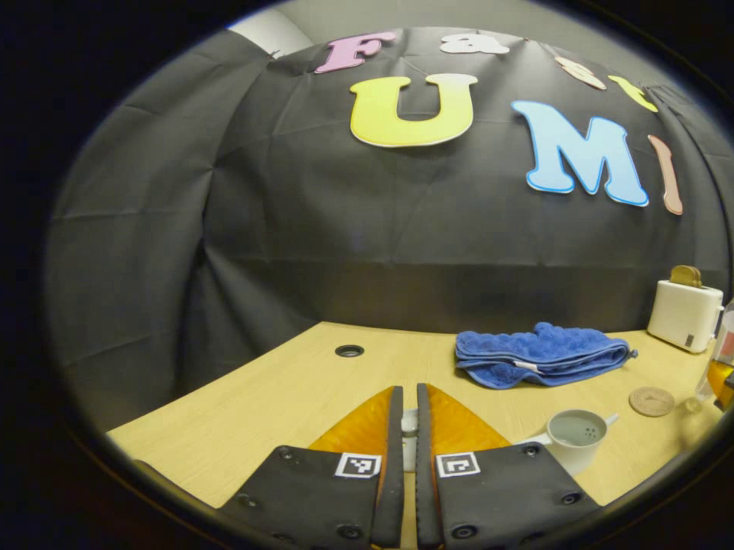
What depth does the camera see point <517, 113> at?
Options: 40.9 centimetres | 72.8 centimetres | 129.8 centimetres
40.9 centimetres
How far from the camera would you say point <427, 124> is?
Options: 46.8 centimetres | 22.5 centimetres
46.8 centimetres
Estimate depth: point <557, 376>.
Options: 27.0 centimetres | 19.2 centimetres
27.0 centimetres
